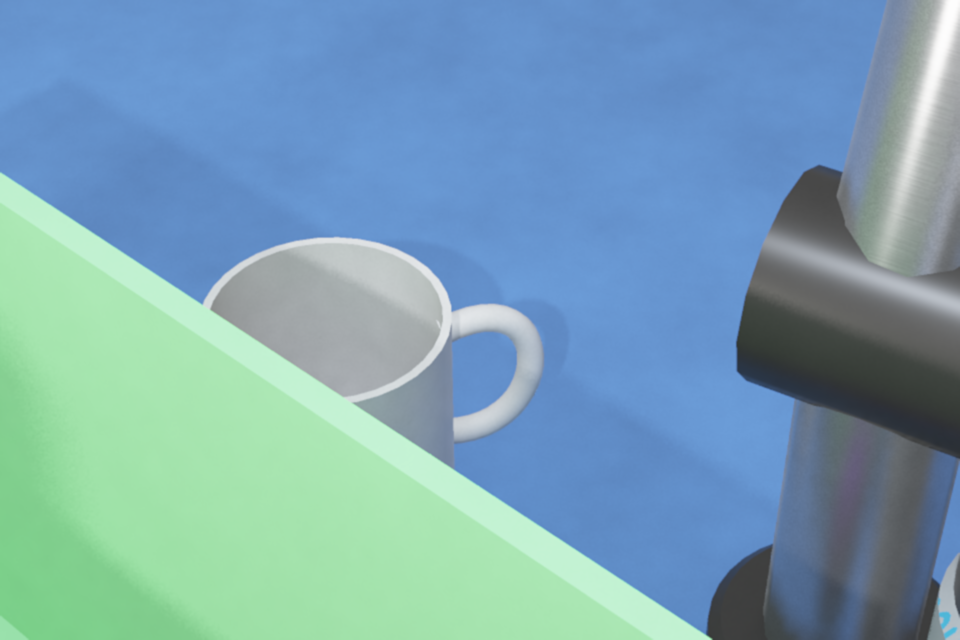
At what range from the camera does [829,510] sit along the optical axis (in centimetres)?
55.3

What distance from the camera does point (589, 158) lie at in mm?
869

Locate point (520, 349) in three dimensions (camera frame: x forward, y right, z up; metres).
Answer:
(0.684, 0.015, -0.011)

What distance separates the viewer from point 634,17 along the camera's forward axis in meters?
0.958

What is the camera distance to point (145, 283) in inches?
18.31

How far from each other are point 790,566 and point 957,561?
7.4 cm

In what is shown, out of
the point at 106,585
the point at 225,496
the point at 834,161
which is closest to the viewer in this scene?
the point at 225,496

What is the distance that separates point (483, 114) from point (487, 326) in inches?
9.74

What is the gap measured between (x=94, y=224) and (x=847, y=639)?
0.404m

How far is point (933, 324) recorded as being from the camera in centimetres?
49.3

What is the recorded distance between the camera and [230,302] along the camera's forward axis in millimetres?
671

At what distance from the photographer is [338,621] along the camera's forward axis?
1.568 ft

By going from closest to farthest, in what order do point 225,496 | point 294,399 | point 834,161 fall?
point 294,399
point 225,496
point 834,161

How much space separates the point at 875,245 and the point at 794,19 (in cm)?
47.9

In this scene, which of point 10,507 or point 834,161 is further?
point 834,161

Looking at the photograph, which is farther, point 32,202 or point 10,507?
point 10,507

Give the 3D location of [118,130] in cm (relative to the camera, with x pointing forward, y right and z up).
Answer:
(88.7, -17.0, 8.9)

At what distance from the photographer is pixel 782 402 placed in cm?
74.8

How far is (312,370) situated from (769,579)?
20.3 centimetres

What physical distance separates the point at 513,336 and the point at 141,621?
0.582 feet

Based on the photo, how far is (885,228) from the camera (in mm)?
497

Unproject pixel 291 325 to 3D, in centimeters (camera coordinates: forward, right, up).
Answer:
(70.1, -7.0, -0.2)
